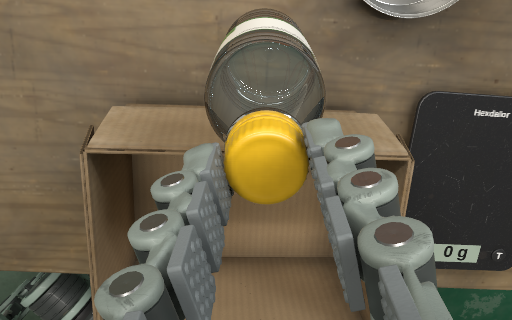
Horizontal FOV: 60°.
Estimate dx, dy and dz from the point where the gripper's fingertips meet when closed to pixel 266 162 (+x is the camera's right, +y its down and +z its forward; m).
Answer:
(0.000, -0.007, 0.008)

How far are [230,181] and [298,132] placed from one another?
3.1 centimetres

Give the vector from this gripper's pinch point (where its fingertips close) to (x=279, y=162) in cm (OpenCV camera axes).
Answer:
(0.5, -0.7, 0.8)

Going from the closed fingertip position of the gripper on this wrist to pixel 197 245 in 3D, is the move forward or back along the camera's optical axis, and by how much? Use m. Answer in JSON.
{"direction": "back", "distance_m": 0.035}

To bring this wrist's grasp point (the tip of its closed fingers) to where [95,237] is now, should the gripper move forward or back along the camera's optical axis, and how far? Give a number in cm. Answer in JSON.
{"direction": "forward", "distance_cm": 20.4}

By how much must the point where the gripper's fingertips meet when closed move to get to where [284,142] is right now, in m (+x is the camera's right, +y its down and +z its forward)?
(0.006, -0.014, 0.004)

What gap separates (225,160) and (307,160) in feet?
0.096

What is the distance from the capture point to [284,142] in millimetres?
154

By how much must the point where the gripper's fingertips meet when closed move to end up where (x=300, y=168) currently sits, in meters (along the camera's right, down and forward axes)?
(0.012, -0.005, 0.009)

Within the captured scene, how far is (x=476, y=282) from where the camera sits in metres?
0.587

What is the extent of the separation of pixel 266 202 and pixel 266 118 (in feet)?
0.101

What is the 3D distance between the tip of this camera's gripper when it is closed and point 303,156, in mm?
17

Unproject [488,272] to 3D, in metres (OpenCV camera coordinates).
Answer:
(0.304, 0.147, 0.583)

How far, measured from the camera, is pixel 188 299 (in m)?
0.104

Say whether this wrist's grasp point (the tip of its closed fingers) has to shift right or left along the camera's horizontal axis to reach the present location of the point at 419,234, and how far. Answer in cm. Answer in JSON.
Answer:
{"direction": "right", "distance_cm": 2.9}

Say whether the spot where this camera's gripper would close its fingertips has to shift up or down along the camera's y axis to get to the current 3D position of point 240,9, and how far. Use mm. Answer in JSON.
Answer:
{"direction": "up", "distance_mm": 161}

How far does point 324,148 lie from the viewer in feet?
0.446

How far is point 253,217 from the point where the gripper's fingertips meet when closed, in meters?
0.383

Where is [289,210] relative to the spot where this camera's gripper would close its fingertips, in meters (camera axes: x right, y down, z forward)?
(0.036, 0.052, 0.379)

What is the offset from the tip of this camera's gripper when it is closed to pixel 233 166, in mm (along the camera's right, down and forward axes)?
(-12, -6, 9)
